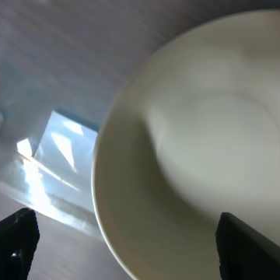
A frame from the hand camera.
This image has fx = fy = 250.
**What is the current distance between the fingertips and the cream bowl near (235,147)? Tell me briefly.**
The gap between the jaw tips and the cream bowl near (235,147) is about 12.7 centimeters.

